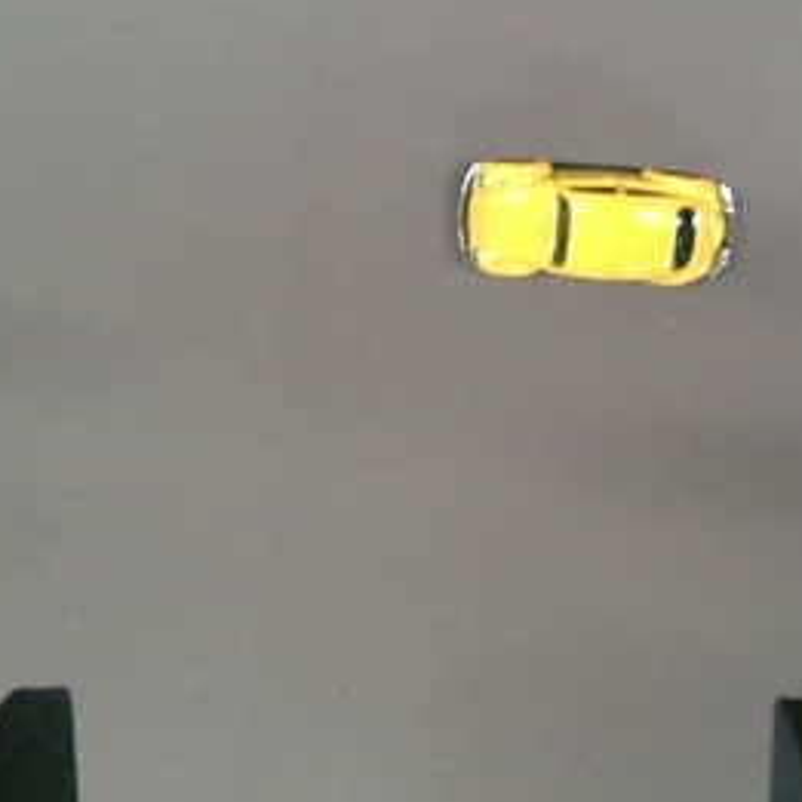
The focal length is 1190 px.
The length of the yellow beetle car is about 0.112 m.
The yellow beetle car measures 0.046 m across.
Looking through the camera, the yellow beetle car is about 0.468 m away.
